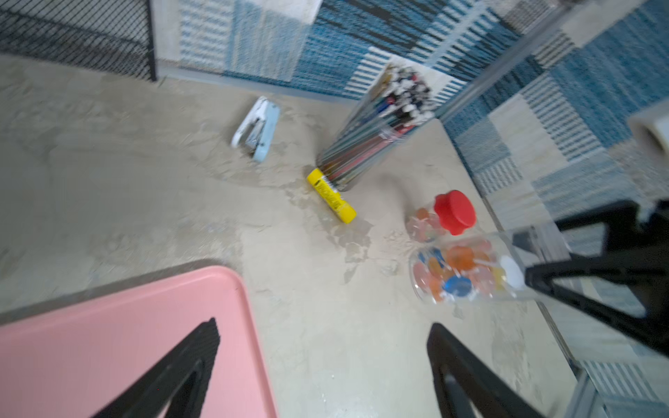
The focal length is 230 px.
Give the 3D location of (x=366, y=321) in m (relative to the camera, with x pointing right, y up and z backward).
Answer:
(0.060, -0.158, -0.332)

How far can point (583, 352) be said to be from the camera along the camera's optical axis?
565 millimetres

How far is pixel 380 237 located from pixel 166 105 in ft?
1.215

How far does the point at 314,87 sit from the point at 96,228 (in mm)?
429

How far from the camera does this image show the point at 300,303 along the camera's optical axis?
0.973ft

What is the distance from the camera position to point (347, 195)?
1.343 ft

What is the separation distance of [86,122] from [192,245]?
0.572 ft

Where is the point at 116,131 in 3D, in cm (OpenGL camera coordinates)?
(-24.1, 7.7, -27.2)

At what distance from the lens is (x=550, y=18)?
543 millimetres

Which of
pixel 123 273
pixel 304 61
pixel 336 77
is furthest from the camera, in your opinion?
pixel 336 77

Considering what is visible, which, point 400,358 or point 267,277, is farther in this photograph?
point 400,358

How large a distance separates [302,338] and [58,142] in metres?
0.328

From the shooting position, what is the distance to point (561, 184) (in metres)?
0.566

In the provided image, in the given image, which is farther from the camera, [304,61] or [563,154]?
[563,154]

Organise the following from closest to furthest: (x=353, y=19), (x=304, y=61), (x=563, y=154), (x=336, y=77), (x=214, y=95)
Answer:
1. (x=214, y=95)
2. (x=353, y=19)
3. (x=304, y=61)
4. (x=336, y=77)
5. (x=563, y=154)

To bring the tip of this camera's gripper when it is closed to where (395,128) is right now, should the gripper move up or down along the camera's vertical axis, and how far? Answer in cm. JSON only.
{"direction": "up", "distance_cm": 13.7}

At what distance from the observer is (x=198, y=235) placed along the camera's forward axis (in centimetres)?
27.0

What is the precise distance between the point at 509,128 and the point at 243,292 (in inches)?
30.38

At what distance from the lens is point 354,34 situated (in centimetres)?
43.9

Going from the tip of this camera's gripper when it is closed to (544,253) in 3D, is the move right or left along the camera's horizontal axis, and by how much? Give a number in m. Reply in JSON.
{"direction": "right", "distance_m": 0.193}

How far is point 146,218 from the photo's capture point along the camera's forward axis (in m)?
0.252

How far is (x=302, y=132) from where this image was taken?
0.417 m

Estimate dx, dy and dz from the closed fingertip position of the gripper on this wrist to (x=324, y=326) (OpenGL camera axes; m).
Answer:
(0.001, -0.099, -0.205)

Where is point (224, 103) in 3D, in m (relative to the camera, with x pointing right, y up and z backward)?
(-0.153, 0.143, -0.362)

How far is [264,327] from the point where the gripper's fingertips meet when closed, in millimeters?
201

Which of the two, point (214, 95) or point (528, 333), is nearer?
point (214, 95)

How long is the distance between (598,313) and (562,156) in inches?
22.76
